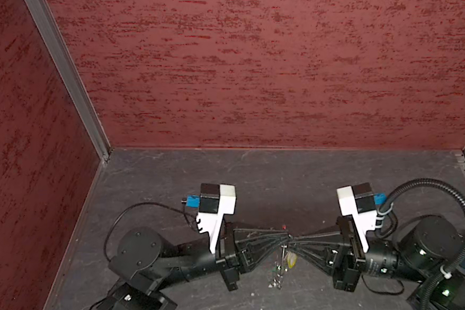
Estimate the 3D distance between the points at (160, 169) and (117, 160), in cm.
14.8
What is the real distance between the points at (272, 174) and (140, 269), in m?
0.748
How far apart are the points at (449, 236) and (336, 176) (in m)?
0.692
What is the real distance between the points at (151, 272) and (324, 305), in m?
0.540
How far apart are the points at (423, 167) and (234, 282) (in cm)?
88.2
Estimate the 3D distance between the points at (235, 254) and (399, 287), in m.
0.278
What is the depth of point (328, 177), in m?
1.177
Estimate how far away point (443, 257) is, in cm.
48.7
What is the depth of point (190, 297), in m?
0.924
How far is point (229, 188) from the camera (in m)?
0.509
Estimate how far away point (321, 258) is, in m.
0.576
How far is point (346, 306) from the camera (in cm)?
91.6
